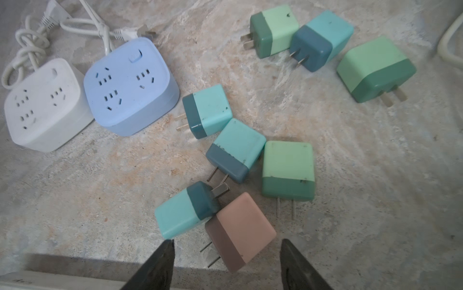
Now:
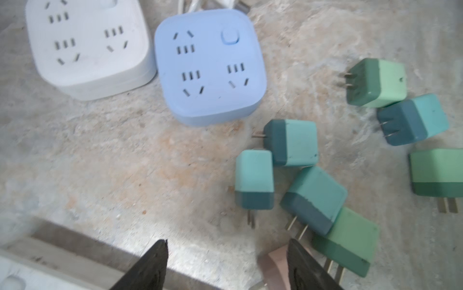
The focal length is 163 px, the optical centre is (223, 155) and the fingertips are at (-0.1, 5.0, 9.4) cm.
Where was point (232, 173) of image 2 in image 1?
[172, 158]
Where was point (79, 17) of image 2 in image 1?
[34, 94]
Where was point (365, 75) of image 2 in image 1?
[255, 28]
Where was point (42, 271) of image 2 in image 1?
[20, 287]
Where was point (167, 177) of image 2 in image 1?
[119, 183]
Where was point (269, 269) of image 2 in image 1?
[213, 228]
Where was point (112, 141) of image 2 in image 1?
[75, 172]
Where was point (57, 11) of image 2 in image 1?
[21, 98]
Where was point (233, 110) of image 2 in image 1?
[147, 104]
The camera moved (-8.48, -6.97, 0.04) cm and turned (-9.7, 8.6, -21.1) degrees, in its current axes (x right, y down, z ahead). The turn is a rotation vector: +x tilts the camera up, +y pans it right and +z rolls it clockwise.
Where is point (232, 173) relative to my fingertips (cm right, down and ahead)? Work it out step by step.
Match in image 1: (172, 158)
Lens distortion: small
With the camera's turn undone = (172, 158) rotated by (9.7, -8.6, 21.1) degrees = (151, 105)
Disparity in x = 151 - 232 = -81 px
Pixels from centre = 151 - 223 = -72 px
Depth = (focal length * move right - pixels from centre * move ahead) / disparity = (163 * (-8.48) - (-72) * 0.04) / (-81) = (-1382.24 - (-2.88)) / (-81) = -1379.36 / (-81) = 17.0 cm
Right of the camera = (x - centre x) * depth / focal length = (232 - 223) * 17.0 / 163 = 0.9 cm
Down from the camera = (y - centre y) * depth / focal length = (173 - 155) * 17.0 / 163 = 1.9 cm
Offset = (right, down, depth) - fingertips = (0.9, 1.9, 17.0) - (-0.1, 5.0, 9.4) = (1.0, -3.1, 7.6) cm
Would the fingertips close on that exact spot? no
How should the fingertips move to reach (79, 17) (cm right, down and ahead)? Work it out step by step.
Match in image 1: (34, 94)
Lens distortion: small
With the camera's turn undone = (34, 94) rotated by (9.7, -8.6, 21.1) degrees = (-14, -57)
Disparity in x = -14 - 79 = -93 px
Pixels from centre = -14 - 223 = -237 px
Depth = (focal length * move right - pixels from centre * move ahead) / disparity = (163 * (-8.48) - (-237) * 0.04) / (-93) = (-1382.24 - (-9.48)) / (-93) = -1372.76 / (-93) = 14.8 cm
Right of the camera ≈ -13.0 cm
Down from the camera ≈ -11.9 cm
Offset = (right, down, depth) - fingertips = (-13.0, -11.9, 14.8) - (-0.1, 5.0, 9.4) = (-12.9, -16.9, 5.4) cm
Would the fingertips close on that exact spot? no
